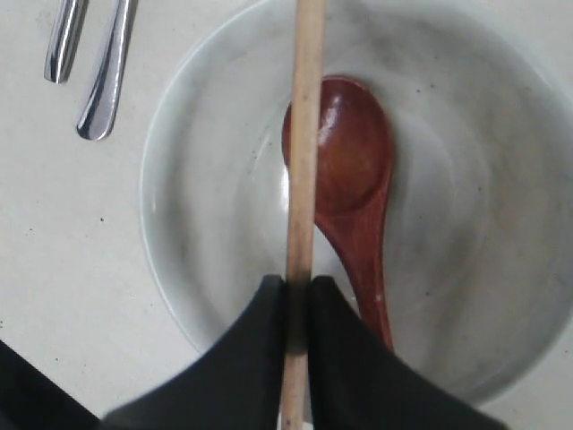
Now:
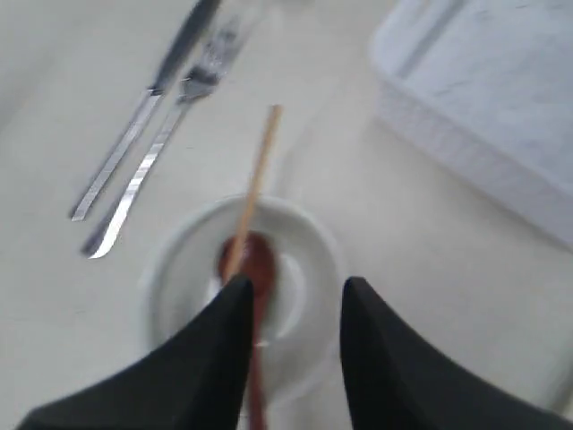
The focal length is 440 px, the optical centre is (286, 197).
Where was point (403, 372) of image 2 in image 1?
on the gripper
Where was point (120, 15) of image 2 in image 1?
out of view
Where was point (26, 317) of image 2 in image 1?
[29, 227]
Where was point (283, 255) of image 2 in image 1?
[405, 116]
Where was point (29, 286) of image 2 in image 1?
[22, 184]
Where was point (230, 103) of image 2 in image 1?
out of view
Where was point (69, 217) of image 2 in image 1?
[47, 76]
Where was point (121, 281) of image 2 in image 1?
[140, 173]
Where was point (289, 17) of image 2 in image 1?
out of view
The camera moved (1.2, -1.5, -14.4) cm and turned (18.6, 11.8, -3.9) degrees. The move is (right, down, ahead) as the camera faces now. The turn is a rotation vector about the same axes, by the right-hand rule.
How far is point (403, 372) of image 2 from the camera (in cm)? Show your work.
Same point in image 1: it moves with the camera, so can't triangulate
Depth ≈ 7.2 cm
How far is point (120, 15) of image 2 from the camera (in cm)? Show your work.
Same point in image 1: out of view, so can't triangulate
Depth ≈ 36.3 cm
